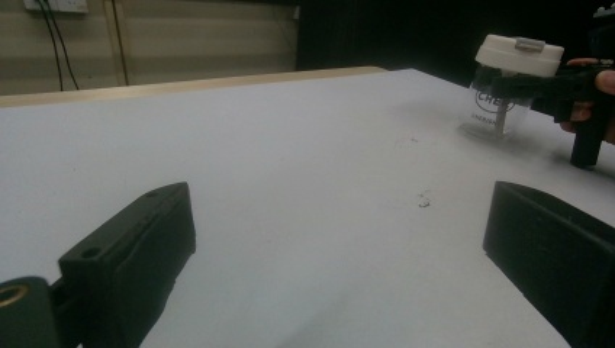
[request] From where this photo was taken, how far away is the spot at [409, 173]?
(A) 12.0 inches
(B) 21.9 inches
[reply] A
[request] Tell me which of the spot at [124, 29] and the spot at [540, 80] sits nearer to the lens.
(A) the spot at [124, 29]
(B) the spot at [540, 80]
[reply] B
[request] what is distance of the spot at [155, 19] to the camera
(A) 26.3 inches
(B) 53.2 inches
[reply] B
